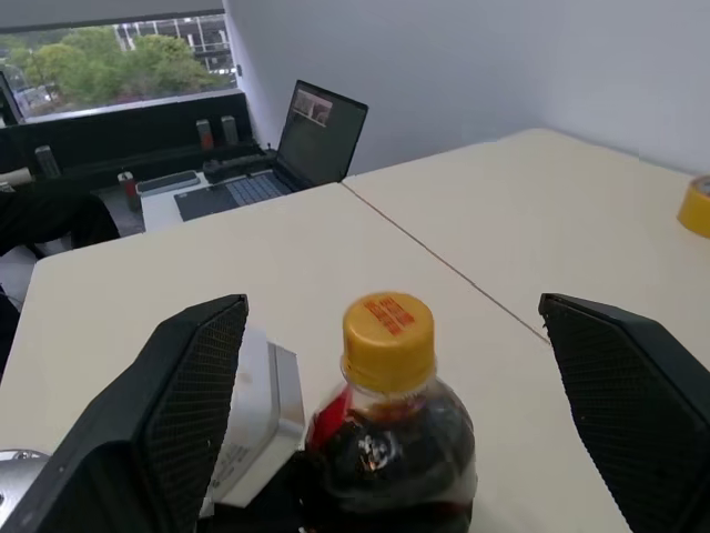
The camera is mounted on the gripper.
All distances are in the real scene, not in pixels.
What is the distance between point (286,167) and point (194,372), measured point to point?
38.4 in
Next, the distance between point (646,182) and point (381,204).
13.9 in
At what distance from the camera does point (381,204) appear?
22.2 in
